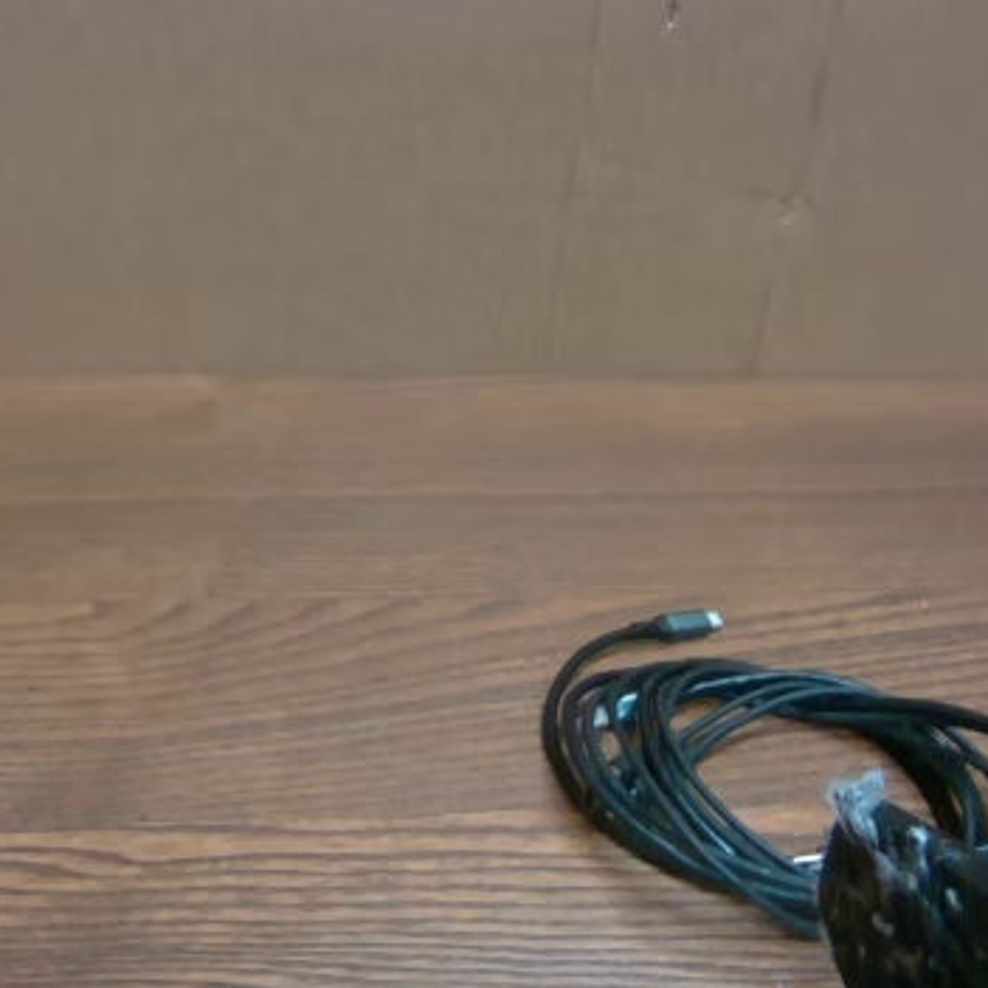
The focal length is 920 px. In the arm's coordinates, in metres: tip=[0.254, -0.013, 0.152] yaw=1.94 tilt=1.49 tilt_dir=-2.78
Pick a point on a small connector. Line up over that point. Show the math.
Small connector: at (691, 623)
Spot straight below the gripper: below the picture
Offset right in the picture ≈ 0.132 m
Offset up in the picture ≈ 0.238 m
Picture right, in the arm's axes = (cos(yaw), sin(yaw)) = (cos(1.94), sin(1.94)) = (-0.361, 0.933)
Picture up, in the arm's axes = (-sin(yaw), cos(yaw)) = (-0.933, -0.361)
Move = offset right × picture right + offset up × picture up = 0.132 × (-0.361, 0.933) + 0.238 × (-0.933, -0.361) = (-0.270, 0.037) m
New position = tip + move = (0.254, -0.013) + (-0.270, 0.037) = (-0.016, 0.024) m
Distance to move = √((-0.270)² + 0.037²) = 0.273 m
Lined up before moving (within 0.02 m)? 0.273 ≥ 0.02, so no
